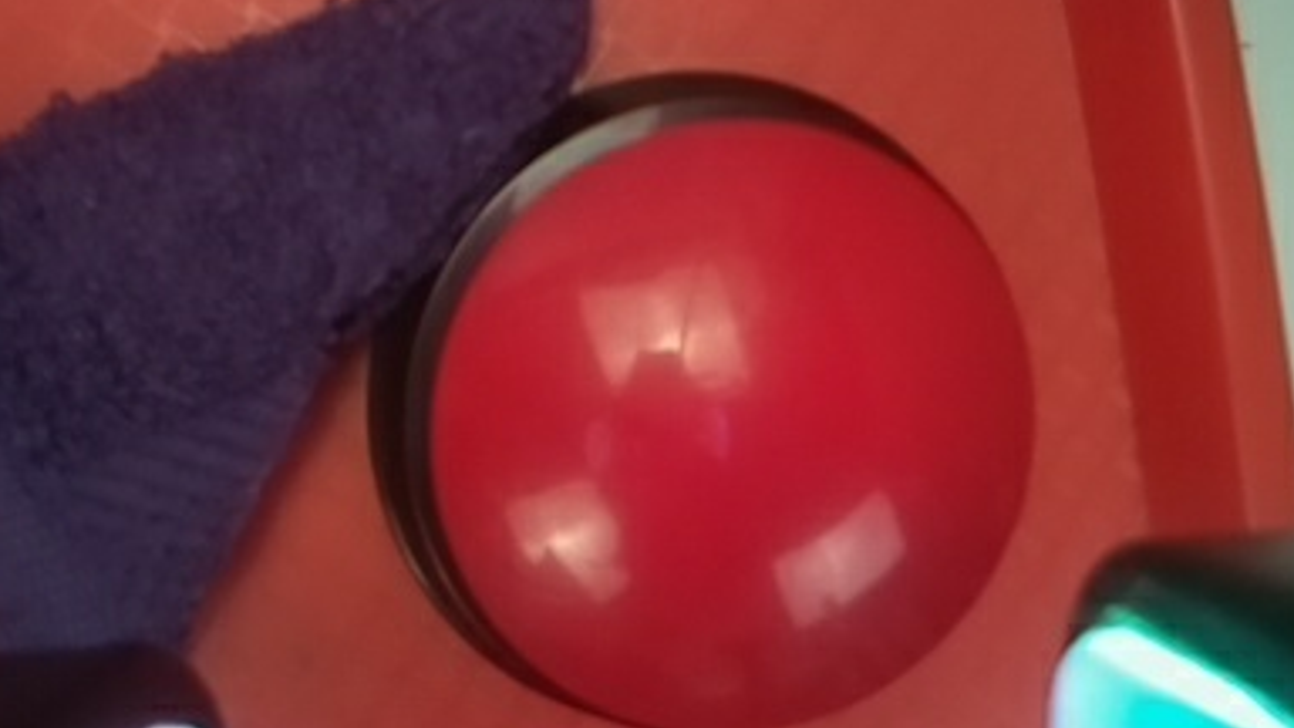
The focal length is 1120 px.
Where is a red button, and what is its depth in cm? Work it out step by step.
Position in the image: (736, 453)
Edges: (529, 684), (909, 152)
Apparent size = √((909 − 529)² + (684 − 152)²) = 654 px
True size ≈ 7.6 cm
Distance = focal length × true size ÷ apparent size = 1120 × 7.6 ÷ 654 = 13.0 cm
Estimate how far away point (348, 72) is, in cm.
13.2
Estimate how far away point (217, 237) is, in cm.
13.3
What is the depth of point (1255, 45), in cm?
17.9
